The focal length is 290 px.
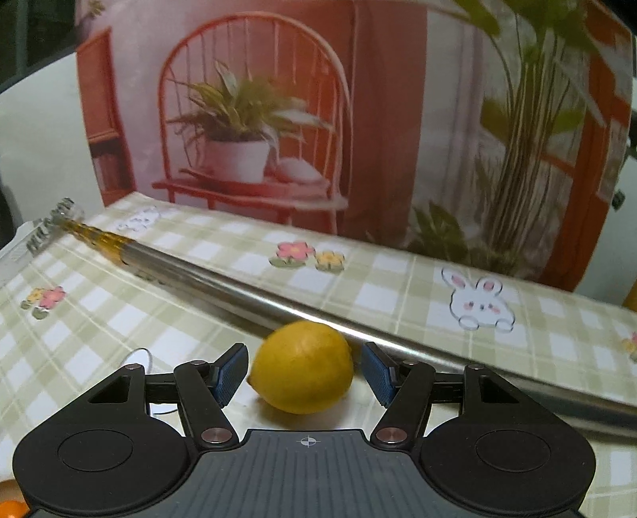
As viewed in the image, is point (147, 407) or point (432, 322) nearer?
point (147, 407)

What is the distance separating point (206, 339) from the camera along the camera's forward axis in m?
0.225

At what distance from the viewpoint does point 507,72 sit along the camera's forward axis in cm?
28.2

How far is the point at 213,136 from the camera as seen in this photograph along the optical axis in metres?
0.517

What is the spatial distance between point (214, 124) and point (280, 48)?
0.198m

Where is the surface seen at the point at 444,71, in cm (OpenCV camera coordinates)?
(20.4, -30.3, 32.5)

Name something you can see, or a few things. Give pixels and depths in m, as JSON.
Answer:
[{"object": "checked tablecloth", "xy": [398, 287], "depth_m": 0.275}, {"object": "yellow lemon", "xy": [303, 369], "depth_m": 0.150}, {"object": "long metal pole", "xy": [247, 293], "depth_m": 0.232}]

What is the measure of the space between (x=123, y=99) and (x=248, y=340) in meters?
0.664

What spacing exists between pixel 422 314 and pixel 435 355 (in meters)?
0.074

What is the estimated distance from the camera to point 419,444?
0.055 metres

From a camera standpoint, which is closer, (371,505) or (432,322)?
(371,505)

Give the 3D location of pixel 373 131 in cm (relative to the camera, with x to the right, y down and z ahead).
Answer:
(10.8, -23.4, 42.5)

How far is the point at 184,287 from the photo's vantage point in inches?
10.15

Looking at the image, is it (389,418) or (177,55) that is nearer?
(389,418)

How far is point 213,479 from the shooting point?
0.043 metres

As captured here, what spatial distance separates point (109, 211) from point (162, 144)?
8.52 inches

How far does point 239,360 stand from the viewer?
0.115 m

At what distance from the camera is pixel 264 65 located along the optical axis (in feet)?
1.325
